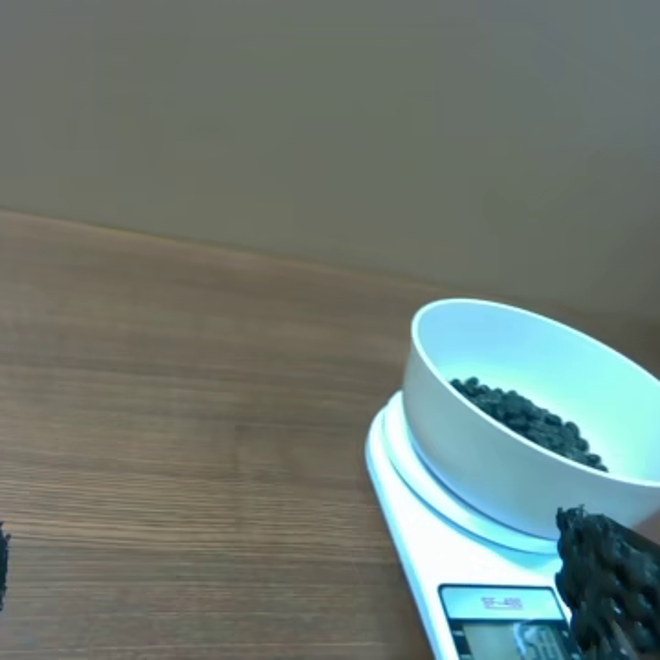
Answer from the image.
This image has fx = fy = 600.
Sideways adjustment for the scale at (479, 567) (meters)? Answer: From here, 0.093 m right.
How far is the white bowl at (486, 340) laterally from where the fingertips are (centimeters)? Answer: Should be 12.7 cm right.
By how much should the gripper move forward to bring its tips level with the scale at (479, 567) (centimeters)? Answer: 14.6 cm from the fingertips.
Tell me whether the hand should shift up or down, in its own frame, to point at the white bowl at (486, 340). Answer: It's down in the gripper's frame.
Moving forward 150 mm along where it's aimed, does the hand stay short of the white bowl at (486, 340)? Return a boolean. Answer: true
